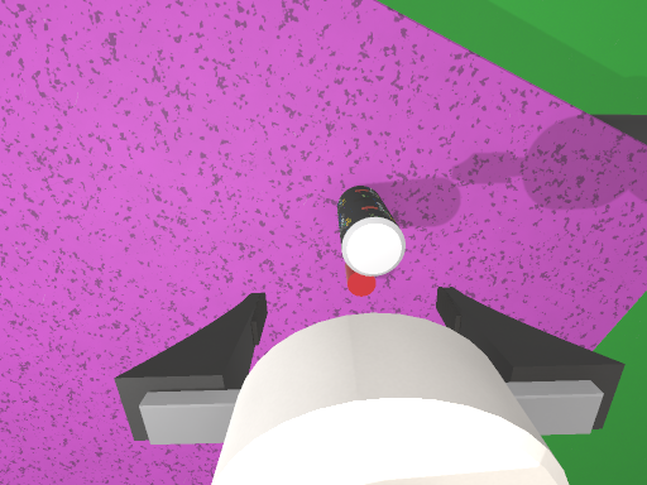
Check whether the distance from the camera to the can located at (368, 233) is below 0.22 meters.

no

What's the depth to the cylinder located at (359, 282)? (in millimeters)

about 385 millimeters

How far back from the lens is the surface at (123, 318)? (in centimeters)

about 46.3 centimeters

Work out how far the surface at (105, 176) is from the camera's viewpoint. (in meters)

about 0.393 meters

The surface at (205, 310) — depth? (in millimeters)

about 457 millimeters

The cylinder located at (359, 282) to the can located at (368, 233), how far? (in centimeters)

about 12.3 centimeters

